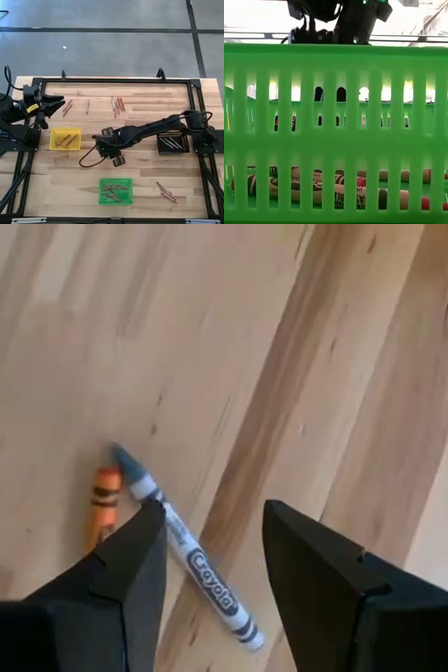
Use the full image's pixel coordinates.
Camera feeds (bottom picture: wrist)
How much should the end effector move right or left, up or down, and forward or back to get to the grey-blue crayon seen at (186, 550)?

left: 0.9 centimeters, down: 2.8 centimeters and forward: 2.5 centimeters

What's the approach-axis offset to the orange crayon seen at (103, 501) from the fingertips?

approx. 2.6 centimeters

